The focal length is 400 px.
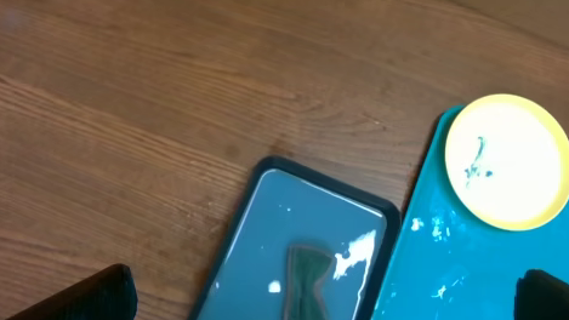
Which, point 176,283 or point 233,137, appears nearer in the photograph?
point 176,283

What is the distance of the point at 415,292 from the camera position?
47.5 centimetres

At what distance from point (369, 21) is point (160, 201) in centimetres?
39.0

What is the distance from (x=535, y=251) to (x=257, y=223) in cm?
36.9

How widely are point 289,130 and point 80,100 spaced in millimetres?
266

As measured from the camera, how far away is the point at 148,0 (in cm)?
56.9

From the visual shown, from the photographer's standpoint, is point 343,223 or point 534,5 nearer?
point 343,223

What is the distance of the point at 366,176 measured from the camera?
1.689 ft

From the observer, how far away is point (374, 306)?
0.46 m

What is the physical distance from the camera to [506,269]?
0.49 meters

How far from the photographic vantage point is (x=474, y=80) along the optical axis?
564 millimetres

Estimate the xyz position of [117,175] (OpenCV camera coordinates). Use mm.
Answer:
(-200, 18, 499)

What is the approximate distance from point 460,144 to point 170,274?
0.40 meters

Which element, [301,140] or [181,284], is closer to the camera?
[181,284]

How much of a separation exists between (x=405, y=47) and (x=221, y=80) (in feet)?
0.90

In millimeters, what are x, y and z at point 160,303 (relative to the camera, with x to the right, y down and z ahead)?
(-137, 161, 462)

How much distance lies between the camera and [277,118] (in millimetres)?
531

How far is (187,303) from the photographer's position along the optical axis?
0.46 m

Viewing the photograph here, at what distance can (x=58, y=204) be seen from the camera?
0.49m

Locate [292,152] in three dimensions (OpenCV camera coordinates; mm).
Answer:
(12, -11, 519)

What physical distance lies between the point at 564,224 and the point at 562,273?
0.07 metres
